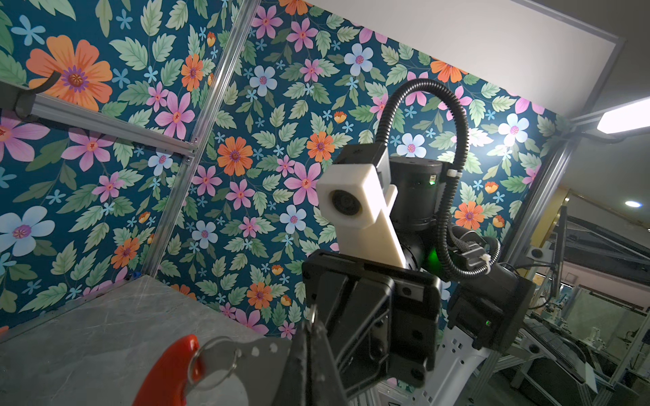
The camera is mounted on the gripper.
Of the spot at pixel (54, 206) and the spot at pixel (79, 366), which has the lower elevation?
spot at pixel (79, 366)
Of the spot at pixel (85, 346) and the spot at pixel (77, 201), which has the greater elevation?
spot at pixel (77, 201)
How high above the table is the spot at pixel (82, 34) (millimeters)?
504
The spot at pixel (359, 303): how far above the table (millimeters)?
404
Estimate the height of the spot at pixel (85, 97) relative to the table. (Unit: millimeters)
416
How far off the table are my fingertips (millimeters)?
402
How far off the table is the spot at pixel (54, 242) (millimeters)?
144
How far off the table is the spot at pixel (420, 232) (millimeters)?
460
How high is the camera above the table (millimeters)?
457
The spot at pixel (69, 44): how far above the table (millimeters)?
481
